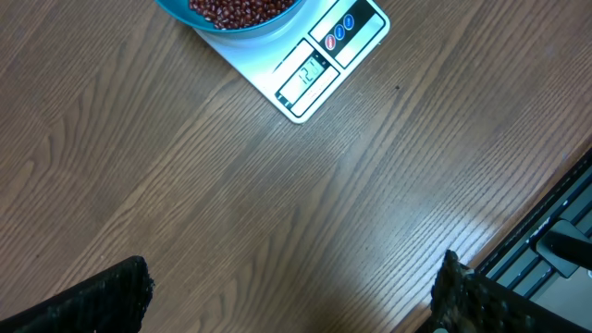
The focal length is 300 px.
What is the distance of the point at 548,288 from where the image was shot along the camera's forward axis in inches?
13.48

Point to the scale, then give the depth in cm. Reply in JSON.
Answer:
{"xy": [318, 68], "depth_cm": 33.0}

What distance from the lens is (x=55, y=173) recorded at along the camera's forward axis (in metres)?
0.36

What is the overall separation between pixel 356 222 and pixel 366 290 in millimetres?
84

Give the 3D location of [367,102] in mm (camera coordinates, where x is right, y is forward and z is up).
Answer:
(81, 345, 75)

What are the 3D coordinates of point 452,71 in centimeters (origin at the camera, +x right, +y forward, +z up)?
(17.7, 34.0, 10.9)

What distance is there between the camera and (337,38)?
0.33m

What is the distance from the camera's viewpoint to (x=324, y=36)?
1.064 feet

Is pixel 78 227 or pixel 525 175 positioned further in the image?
pixel 78 227

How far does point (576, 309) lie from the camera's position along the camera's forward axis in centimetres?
34.3

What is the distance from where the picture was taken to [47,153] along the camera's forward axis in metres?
0.36

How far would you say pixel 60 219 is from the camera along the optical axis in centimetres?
36.6

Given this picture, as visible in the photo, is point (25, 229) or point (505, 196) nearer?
point (505, 196)

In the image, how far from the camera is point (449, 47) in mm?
339

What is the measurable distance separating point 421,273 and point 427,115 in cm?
18.5

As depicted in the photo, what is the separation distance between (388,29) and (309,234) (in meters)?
0.25

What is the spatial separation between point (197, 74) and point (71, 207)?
226mm

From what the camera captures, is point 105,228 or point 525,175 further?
point 105,228
